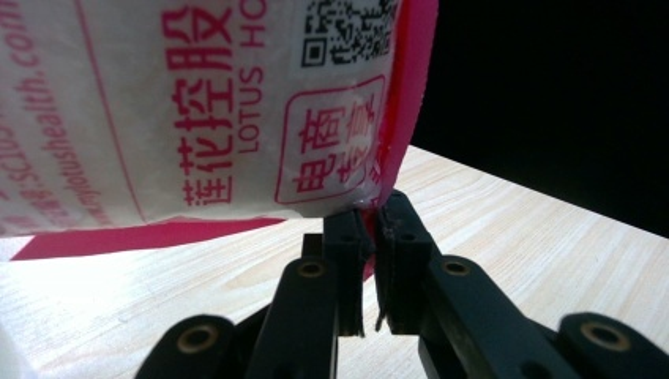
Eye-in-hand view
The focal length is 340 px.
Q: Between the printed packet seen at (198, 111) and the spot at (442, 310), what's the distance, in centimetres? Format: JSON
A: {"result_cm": 5.8}
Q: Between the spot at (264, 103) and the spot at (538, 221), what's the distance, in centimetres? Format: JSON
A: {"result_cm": 30.1}
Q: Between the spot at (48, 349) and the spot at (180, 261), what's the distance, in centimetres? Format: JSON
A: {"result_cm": 7.6}
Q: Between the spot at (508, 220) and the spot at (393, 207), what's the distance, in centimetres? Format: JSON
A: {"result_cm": 23.9}
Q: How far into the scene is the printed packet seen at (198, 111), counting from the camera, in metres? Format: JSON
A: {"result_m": 0.061}
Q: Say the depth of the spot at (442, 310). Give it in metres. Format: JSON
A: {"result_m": 0.064}
